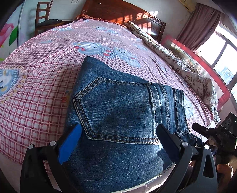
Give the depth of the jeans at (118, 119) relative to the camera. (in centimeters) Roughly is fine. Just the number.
11

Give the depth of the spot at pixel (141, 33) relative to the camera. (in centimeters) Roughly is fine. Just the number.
102

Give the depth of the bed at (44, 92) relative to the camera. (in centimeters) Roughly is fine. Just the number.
13

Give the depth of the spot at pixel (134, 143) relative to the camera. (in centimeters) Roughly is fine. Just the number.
10

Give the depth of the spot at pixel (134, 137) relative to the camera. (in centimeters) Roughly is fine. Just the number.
11

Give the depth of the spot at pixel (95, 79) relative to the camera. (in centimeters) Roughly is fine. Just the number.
13

